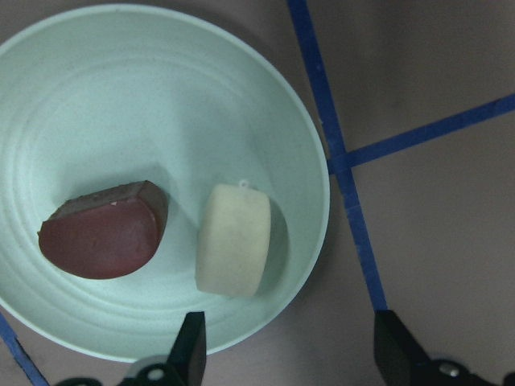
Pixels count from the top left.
**How far in front of the tool tip does the green plate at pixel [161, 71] sit along the gripper's axis, ignoring sideways offset in cm?**
4.8 cm

**Which way to the cream bun at pixel [236, 239] from the tool tip, left or right?**
Left

**Left or right of the gripper: the dark bun at pixel [100, 239]?**
Left

**What left/right and up/down correction puts the green plate dead ahead of the jaws in cm?**
Left 6.4 cm, then up 11.8 cm

**Tell me whether the jaws would still fall short of the dark bun at pixel [100, 239] once pushed 1 cm along their axis. (Y/N)**
Y

